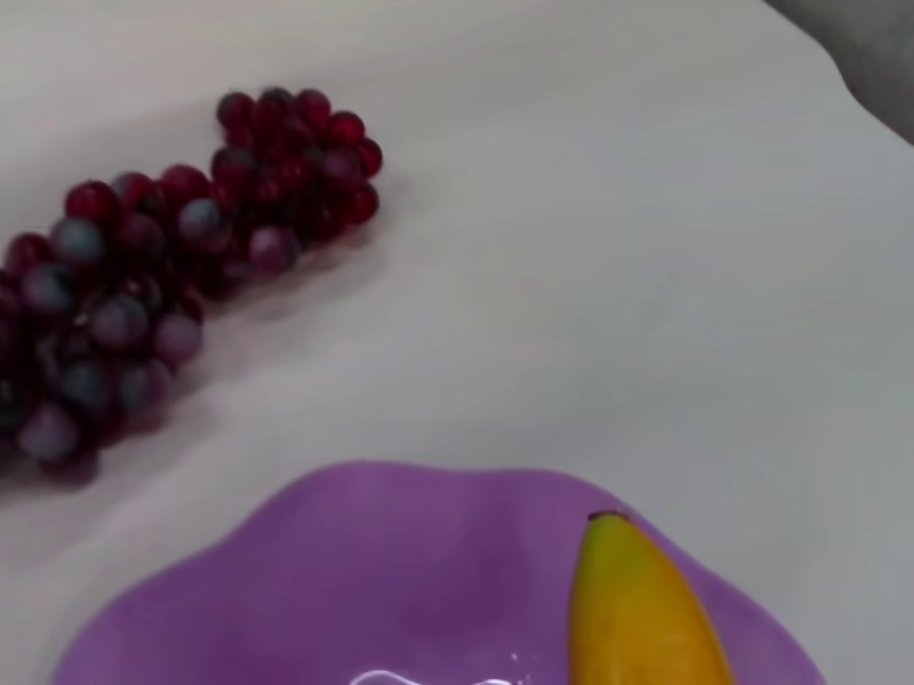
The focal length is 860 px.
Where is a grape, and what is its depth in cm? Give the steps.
Pixel: (119, 320)
Edges: (118, 294), (118, 350)
Apparent size = 350 − 294 = 56 px
Physical size ≈ 1.9 cm
Depth = focal length × physical size ÷ apparent size = 860 × 1.9 ÷ 56 = 29.2 cm
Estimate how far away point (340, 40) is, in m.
0.459
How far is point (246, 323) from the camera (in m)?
0.344
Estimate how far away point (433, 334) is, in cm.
35.3
